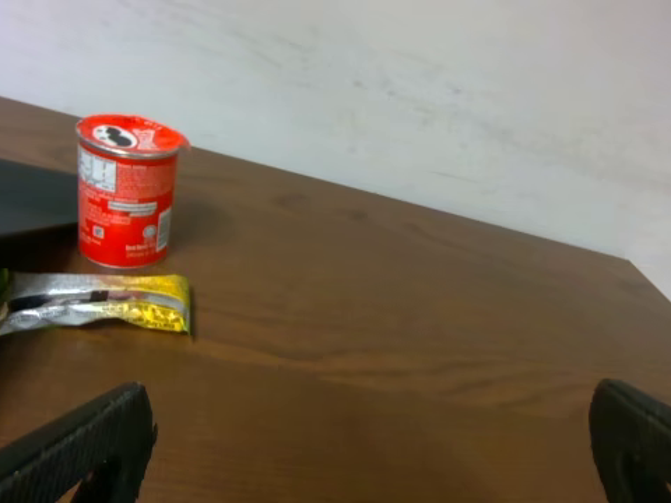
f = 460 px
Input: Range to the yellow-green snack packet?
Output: 28.2 cm
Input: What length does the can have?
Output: 11.7 cm
